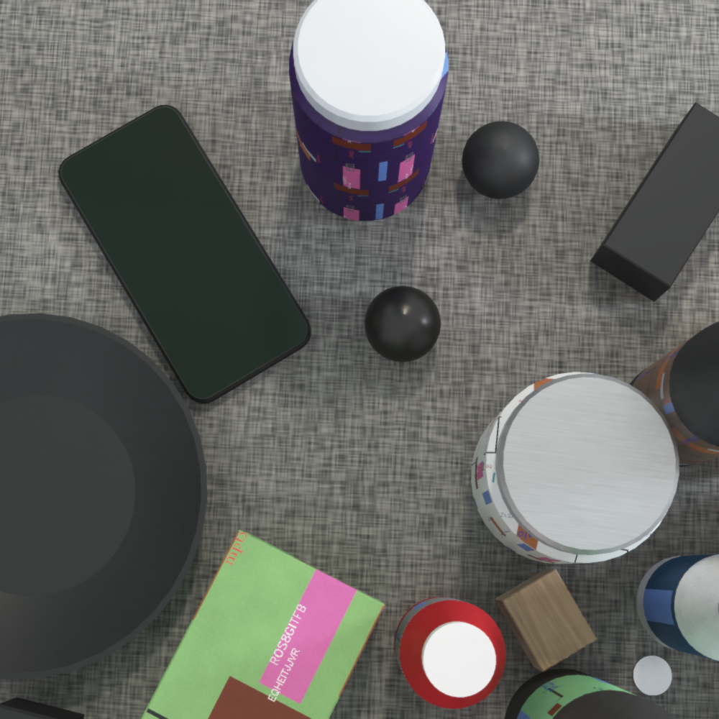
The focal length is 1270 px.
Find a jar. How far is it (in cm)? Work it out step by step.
Position in the image: (575, 469)
Edges: (575, 372), (575, 563)
Apparent size = 563 - 372 = 191 px
True size: about 8.5 cm
Distance = focal length * true size / apparent size = 1270 * 8.5 / 191 = 56.5 cm
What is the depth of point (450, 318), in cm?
66.0
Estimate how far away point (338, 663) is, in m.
0.565
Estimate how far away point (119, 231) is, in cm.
65.8
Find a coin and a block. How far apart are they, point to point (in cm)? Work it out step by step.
Coin: pixel (652, 675), depth: about 62.9 cm
Block: pixel (546, 619), depth: about 60.3 cm
Gap across the image: about 6.6 cm
Depth gap = 62.9 - 60.3 = 2.6 cm
Straight-line distance = sqrt(gap across the image^2 + depth gap^2) = sqrt(6.6^2 + 2.6^2) = 7.1 cm
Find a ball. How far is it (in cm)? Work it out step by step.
Position in the image: (500, 159)
Edges: (473, 187), (528, 132)
Apparent size = sqrt((528 - 473)^2 + (187 - 132)^2) = 78 px
True size: about 3.9 cm
Distance = focal length * true size / apparent size = 1270 * 3.9 / 78 = 63.5 cm
